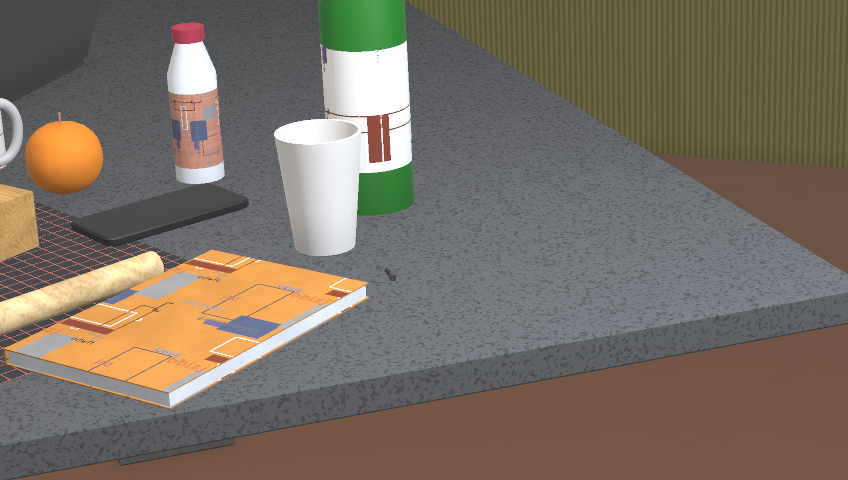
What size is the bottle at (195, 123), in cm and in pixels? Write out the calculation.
True size: about 15.2 cm
Edge pixels: (187, 23), (200, 183)
Size in the image = sqrt((200 - 187)^2 + (183 - 23)^2) = 161 px
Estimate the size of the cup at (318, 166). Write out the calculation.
True size: about 11.8 cm
Edge pixels: (318, 119), (318, 255)
Size in the image = 255 - 119 = 136 px
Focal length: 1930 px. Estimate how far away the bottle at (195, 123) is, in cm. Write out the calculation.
Depth = focal length * true size / size in the image = 1930 * 15.2 / 161 = 182.2 cm
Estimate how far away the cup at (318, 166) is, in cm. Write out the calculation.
Depth = focal length * true size / size in the image = 1930 * 11.8 / 136 = 167.5 cm
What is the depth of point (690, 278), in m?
1.54
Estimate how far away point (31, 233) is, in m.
1.67
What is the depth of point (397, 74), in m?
1.69
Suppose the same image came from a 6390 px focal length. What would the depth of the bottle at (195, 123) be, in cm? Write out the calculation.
Depth = focal length * true size / size in the image = 6390 * 15.2 / 161 = 603.3 cm
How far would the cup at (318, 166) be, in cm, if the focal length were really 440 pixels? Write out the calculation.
Depth = focal length * true size / size in the image = 440 * 11.8 / 136 = 38.2 cm
